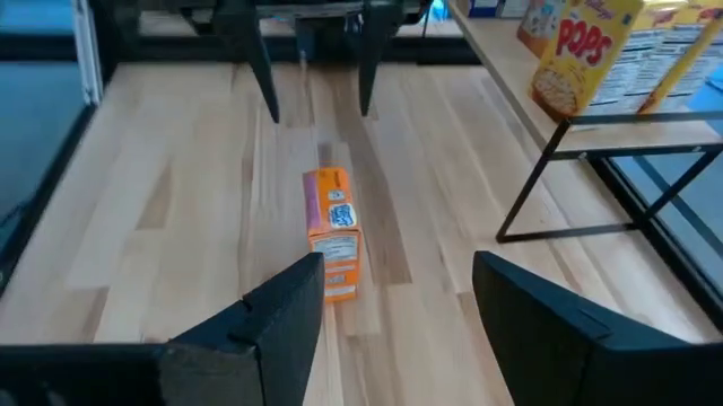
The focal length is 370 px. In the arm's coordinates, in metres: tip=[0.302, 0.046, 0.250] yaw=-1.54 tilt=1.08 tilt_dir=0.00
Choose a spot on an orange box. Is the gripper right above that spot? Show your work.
Orange box: at (332, 223)
Where the gripper would land: below the image
Error right in the image ≈ -0.030 m
Error up in the image ≈ 0.120 m
Image right, in the arm's axes = (cos(yaw), sin(yaw)) = (cos(-1.54), sin(-1.54)) = (0.031, -1.000)
Image up, in the arm's axes = (-sin(yaw), cos(yaw)) = (1.000, 0.031)
Move = error right × image right + error up × image up = -0.030 × (0.031, -1.000) + 0.120 × (1.000, 0.031) = (0.119, 0.034) m
Target = tip + move = (0.302, 0.046) + (0.119, 0.034) = (0.421, 0.080) m
Distance to move = √(0.119² + 0.034²) = 0.124 m
Lined up (within 0.02 m)? 0.124 ≥ 0.02, so no
